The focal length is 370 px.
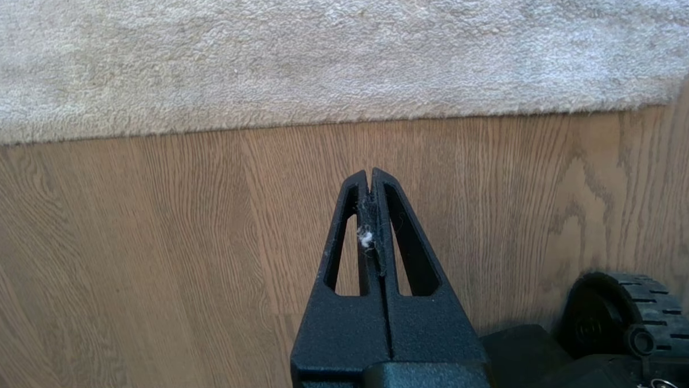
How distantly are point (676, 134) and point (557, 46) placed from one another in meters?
0.189

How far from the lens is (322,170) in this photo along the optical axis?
0.453 metres

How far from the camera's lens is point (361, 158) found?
44.7 centimetres

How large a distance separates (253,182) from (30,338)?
48.4cm

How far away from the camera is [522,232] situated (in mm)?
481

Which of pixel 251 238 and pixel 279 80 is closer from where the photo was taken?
pixel 279 80

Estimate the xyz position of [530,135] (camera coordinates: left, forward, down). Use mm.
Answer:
(-216, 432, -68)

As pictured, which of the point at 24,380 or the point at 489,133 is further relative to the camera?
the point at 24,380

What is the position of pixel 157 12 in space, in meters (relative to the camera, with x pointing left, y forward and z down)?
(0.195, 0.382, -0.189)

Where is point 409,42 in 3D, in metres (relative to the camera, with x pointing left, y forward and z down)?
(-0.067, 0.387, -0.157)

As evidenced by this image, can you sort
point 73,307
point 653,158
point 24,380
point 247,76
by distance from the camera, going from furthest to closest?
point 24,380
point 73,307
point 653,158
point 247,76

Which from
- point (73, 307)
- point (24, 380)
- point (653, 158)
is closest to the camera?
point (653, 158)

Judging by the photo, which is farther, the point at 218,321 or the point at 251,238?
the point at 218,321

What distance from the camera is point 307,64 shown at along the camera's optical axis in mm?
398

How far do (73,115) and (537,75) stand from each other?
20.64 inches

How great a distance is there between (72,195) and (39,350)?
31.5 cm

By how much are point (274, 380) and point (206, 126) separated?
1.394 ft

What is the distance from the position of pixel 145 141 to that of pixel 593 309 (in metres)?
0.600

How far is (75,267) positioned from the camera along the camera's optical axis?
1.724 ft

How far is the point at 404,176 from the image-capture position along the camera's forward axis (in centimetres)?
45.3

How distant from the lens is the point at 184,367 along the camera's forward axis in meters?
0.594

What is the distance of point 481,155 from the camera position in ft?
1.452

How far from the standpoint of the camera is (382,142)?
43.9 centimetres
